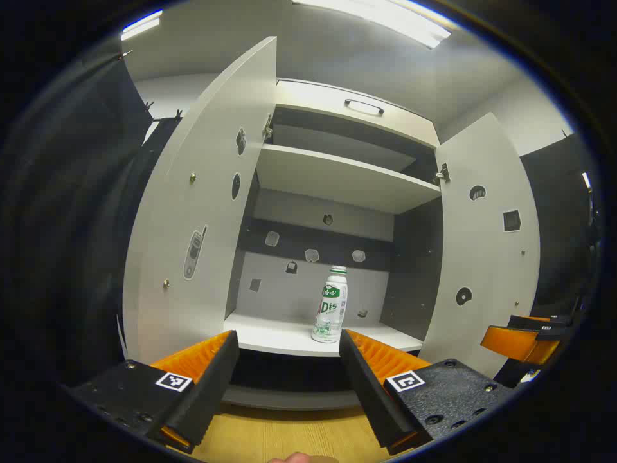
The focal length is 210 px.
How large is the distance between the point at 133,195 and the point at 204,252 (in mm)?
855

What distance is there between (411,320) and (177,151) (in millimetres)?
634

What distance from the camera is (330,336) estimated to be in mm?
396

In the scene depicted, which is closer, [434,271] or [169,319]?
[169,319]

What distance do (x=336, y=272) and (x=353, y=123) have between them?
0.448 meters

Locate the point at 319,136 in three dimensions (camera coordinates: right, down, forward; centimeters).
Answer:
(4.0, -33.2, 56.9)

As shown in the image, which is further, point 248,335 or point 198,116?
point 248,335

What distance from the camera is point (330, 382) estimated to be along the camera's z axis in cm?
46.0

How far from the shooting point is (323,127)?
0.527 meters

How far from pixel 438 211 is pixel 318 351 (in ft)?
1.597

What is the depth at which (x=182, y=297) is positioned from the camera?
156 mm

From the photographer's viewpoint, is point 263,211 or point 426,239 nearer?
point 426,239

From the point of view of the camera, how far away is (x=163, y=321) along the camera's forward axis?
0.119m

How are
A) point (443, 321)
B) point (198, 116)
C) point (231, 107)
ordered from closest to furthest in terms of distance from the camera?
point (198, 116)
point (231, 107)
point (443, 321)

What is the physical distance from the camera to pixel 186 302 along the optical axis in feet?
0.538

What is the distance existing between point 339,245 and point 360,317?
29.4 centimetres

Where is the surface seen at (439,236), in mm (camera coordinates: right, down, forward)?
(342, 12, 455)

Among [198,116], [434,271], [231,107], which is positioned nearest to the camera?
[198,116]

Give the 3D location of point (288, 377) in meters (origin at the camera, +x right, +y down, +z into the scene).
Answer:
(-0.047, 0.496, 0.470)

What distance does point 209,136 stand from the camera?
15.6 cm

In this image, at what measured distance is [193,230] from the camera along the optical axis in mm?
172

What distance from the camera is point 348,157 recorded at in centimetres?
66.5

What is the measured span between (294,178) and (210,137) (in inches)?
15.85
